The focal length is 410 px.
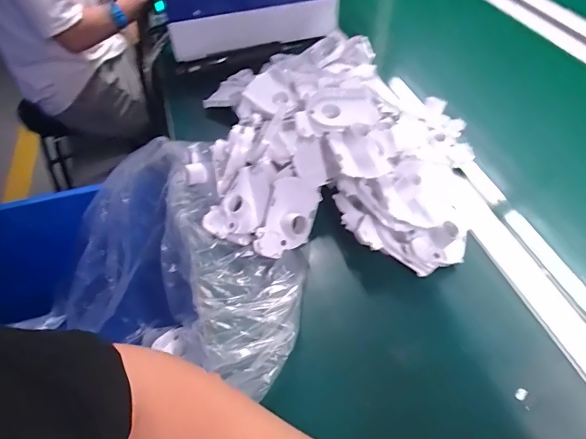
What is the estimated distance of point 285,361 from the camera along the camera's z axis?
415mm

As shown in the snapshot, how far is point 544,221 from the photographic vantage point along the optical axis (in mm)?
1660

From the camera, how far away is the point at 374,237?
471 mm

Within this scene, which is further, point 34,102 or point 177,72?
point 34,102

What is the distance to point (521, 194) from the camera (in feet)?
5.47

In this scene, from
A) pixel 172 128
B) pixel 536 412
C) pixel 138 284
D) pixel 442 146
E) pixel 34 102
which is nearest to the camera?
pixel 536 412

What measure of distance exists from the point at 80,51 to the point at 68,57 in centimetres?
3.3

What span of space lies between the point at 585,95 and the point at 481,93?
315 millimetres

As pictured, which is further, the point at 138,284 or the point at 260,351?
the point at 138,284

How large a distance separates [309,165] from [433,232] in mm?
169

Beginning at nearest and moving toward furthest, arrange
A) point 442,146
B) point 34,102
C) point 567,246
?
point 442,146, point 34,102, point 567,246

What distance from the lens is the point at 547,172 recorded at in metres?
1.53

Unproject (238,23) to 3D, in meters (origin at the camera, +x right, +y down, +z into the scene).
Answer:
(-0.098, -0.352, 0.741)

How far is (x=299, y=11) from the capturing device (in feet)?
2.50

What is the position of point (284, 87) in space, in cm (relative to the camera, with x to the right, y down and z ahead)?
(-1.2, -18.6, 58.3)

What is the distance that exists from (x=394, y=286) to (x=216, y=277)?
20.7cm

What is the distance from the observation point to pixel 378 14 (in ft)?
4.66

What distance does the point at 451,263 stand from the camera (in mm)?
483

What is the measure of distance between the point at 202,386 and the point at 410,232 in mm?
283

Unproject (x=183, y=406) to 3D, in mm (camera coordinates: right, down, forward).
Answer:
(-83, 142, 313)

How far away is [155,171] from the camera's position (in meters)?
0.63

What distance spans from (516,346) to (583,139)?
1.31 meters

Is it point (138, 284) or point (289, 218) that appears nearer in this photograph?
point (289, 218)
